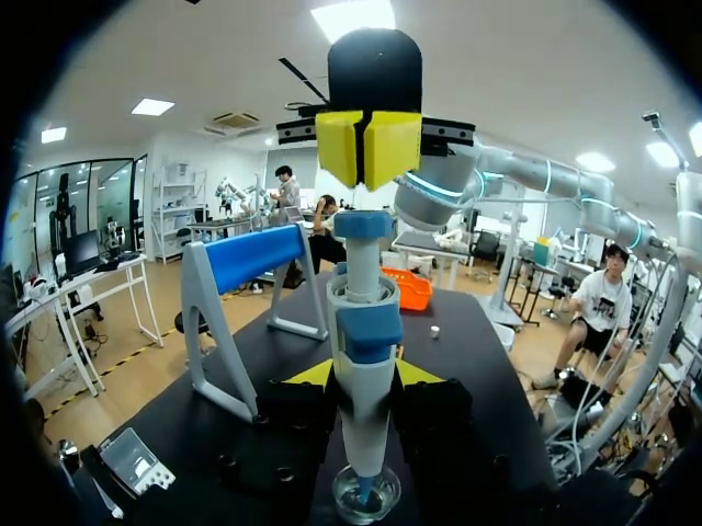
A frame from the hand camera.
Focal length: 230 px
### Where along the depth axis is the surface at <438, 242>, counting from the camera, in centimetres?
225.8 centimetres

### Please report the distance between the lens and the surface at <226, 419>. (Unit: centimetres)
27.3 centimetres

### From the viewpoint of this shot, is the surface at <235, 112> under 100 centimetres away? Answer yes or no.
No

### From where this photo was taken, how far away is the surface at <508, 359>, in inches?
19.3 inches

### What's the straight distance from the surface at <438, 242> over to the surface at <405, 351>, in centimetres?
191.9 centimetres

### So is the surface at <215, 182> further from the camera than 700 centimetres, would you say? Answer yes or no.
No

